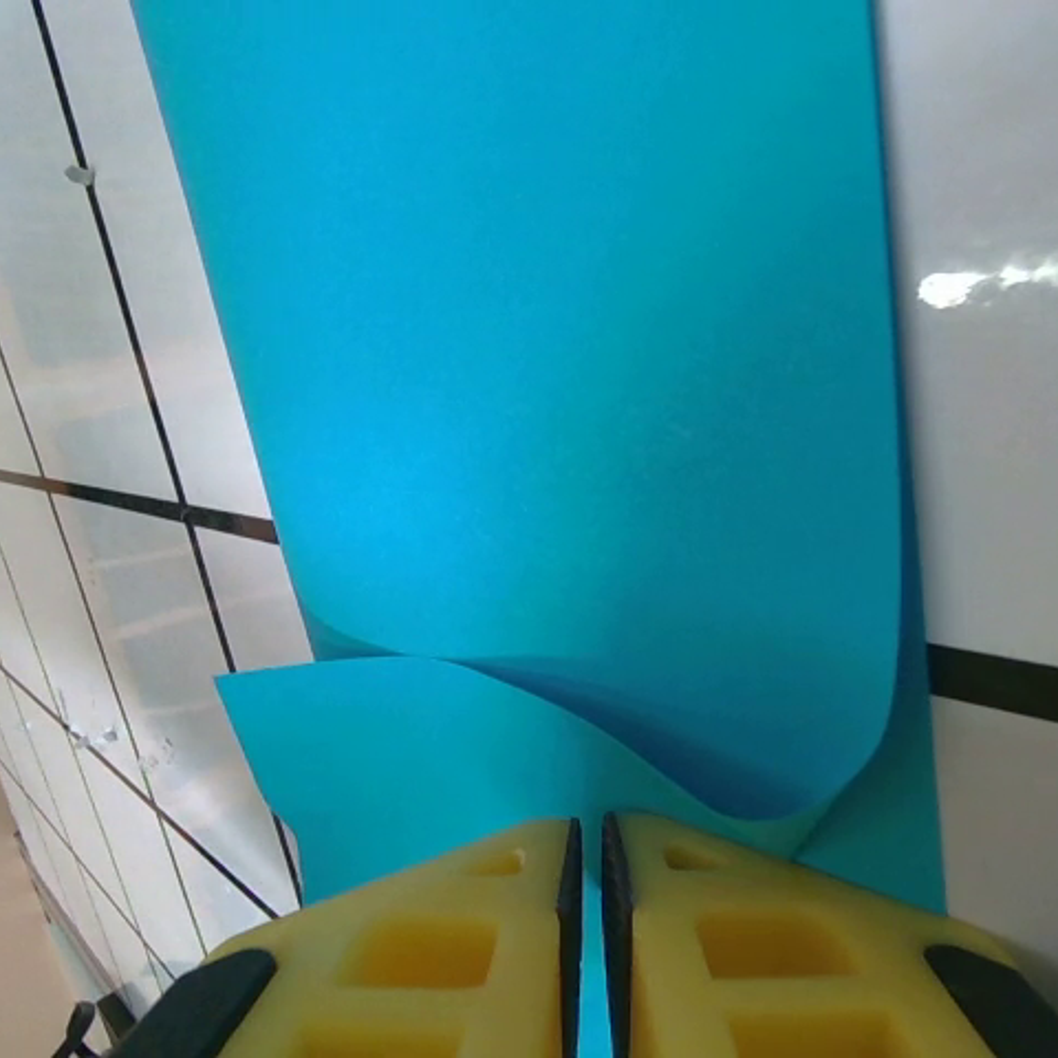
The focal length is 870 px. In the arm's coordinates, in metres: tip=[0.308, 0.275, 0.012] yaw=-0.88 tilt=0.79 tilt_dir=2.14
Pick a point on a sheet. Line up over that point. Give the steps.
Sheet: pixel (560, 397)
Where the gripper would land: (609, 851)
Gap right in the image ≈ -0.006 m
Gap up in the image ≈ 0.049 m
Image right, in the arm's axes = (cos(yaw), sin(yaw)) = (cos(-0.88), sin(-0.88)) = (0.637, -0.771)
Image up, in the arm's axes = (-sin(yaw), cos(yaw)) = (0.771, 0.637)
Move = gap right * image right + gap up * image up = -0.006 * (0.637, -0.771) + 0.049 * (0.771, 0.637) = (0.034, 0.036) m
New position = tip + move = (0.308, 0.275) + (0.034, 0.036) = (0.342, 0.311) m
Length of the move = sqrt(0.034^2 + 0.036^2) = 0.050 m
Lined up before the move (within 0.02 m)? 0.050 >= 0.02, so no
